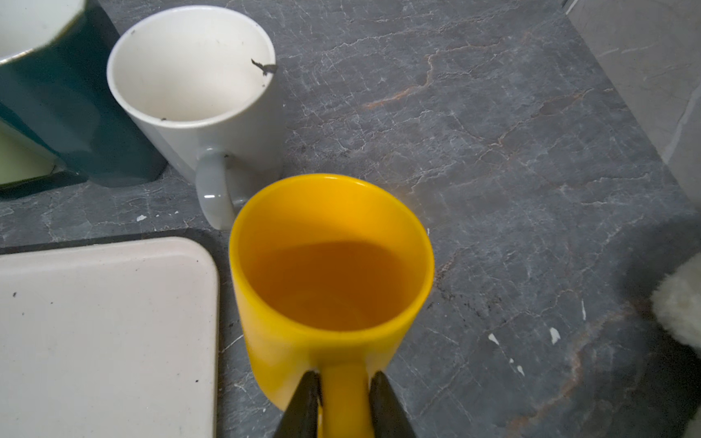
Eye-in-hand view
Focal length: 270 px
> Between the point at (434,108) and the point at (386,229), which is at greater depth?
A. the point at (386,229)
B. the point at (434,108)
B.
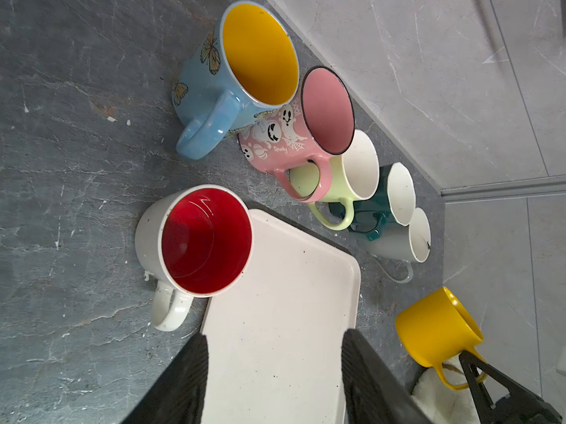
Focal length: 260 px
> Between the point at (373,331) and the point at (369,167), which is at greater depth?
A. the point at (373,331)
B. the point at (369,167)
A.
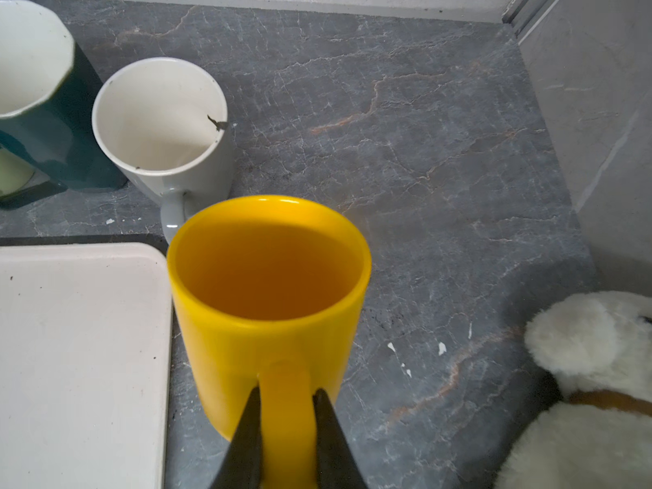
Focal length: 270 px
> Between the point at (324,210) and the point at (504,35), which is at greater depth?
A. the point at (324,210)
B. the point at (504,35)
B.
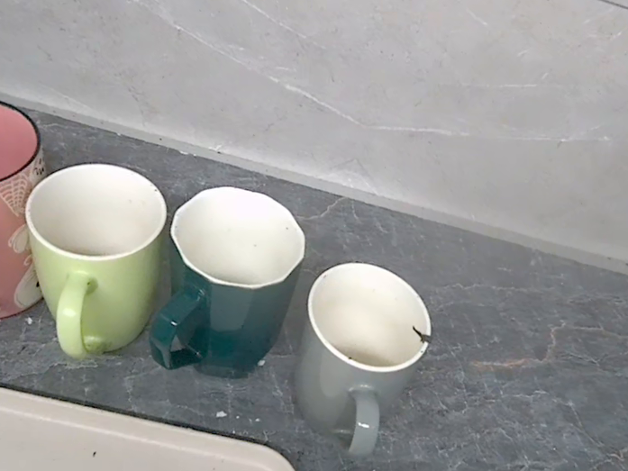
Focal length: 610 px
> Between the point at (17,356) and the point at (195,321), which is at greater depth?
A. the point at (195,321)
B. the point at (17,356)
B.
